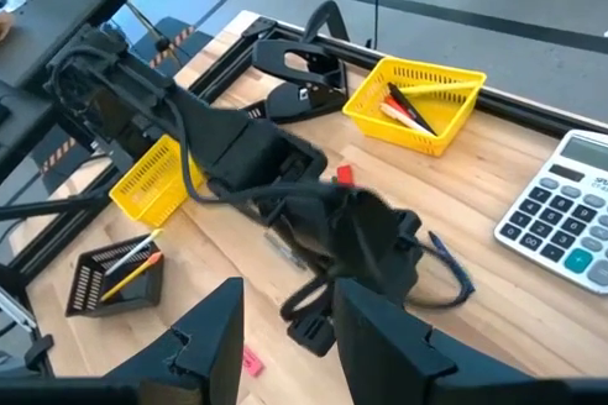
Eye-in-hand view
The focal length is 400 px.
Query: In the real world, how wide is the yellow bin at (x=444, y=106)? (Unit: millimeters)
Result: 156 millimeters
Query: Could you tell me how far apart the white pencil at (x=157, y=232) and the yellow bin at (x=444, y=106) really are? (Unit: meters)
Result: 0.470 meters
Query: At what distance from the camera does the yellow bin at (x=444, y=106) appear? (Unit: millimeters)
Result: 564 millimeters
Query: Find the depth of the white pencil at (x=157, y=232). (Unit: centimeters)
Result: 65.4 centimeters
